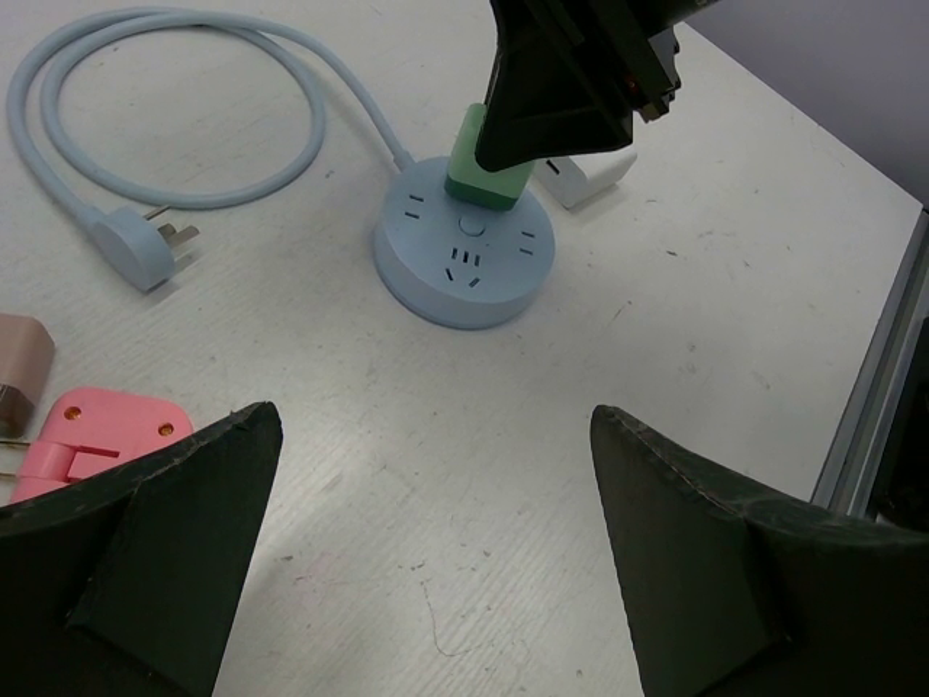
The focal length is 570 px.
(1) If the photo were rotated 90 degrees clockwise, would the pink adapter @ (x=93, y=436) appear above or below the white adapter @ (x=588, y=177)?
Solution: above
(2) Which way would a fan aimed from the pink adapter @ (x=93, y=436) at the white adapter @ (x=588, y=177) push the air, left or right as seen by the camera?
Solution: right
(3) Does `assert z(the pink adapter @ (x=93, y=436)) >= z(the white adapter @ (x=588, y=177))` pass, with z the distance along the camera's optical axis?
Solution: no
(4) In a re-render with exponential distance fog, which would show weaker contrast, the white adapter @ (x=588, y=177) or the pink adapter @ (x=93, y=436)?
Solution: the white adapter
